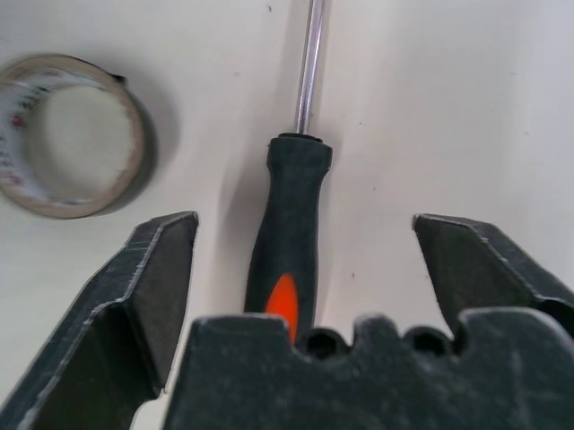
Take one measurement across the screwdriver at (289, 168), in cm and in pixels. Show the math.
Real span ≈ 2.0 cm
Opposite edges: (268, 166), (325, 173)
Span in the image = sqrt((325 - 268)^2 + (173 - 166)^2) = 57 px
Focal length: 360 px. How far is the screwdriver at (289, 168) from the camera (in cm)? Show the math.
Distance from the camera = focal length * real span / span in the image = 360 * 2.0 / 57 = 12.6 cm
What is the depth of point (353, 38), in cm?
13.3
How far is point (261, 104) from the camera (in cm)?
13.5
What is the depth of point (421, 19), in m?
0.14
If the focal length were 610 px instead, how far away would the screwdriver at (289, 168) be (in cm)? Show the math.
Distance from the camera = focal length * real span / span in the image = 610 * 2.0 / 57 = 21.4 cm
